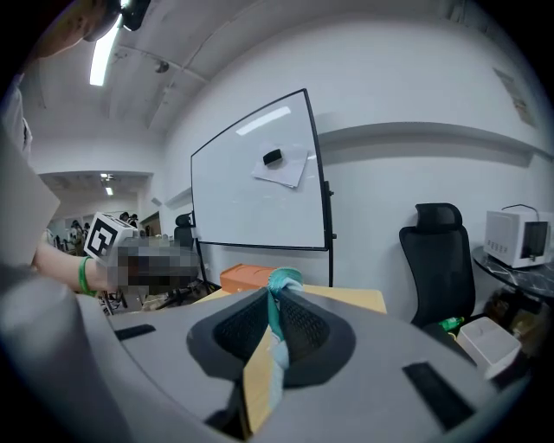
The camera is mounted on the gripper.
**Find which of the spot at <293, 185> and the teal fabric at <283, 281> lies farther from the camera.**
That would be the spot at <293, 185>.

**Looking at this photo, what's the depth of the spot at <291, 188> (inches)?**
I'd say 25.2in.

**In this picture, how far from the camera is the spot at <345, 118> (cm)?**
It's about 56.7cm away.

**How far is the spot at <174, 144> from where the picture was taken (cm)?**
165.9cm, roughly.

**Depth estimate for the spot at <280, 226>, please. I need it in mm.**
Estimated at 700mm.

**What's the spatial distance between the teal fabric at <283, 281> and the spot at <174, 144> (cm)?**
Somewhere around 270.8cm.

